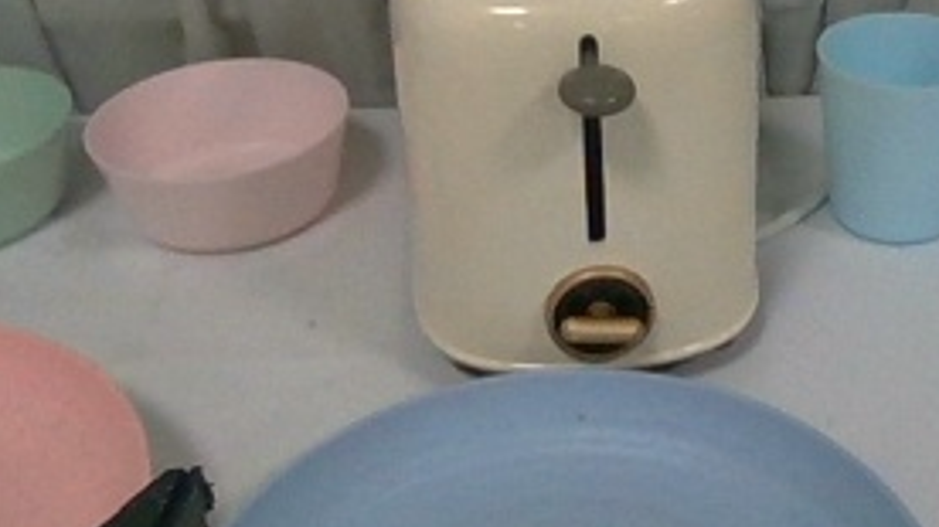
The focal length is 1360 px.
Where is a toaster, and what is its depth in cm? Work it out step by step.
Position in the image: (576, 69)
Edge pixels: (398, 97), (755, 89)
Size in pixels = √((755 − 398)² + (97 − 89)²) = 357 px
Real size ≈ 12.6 cm
Distance = focal length × real size ÷ size in pixels = 1360 × 12.6 ÷ 357 = 48.0 cm
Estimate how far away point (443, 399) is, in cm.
48.2
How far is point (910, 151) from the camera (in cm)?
57.8
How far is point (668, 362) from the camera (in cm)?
53.6
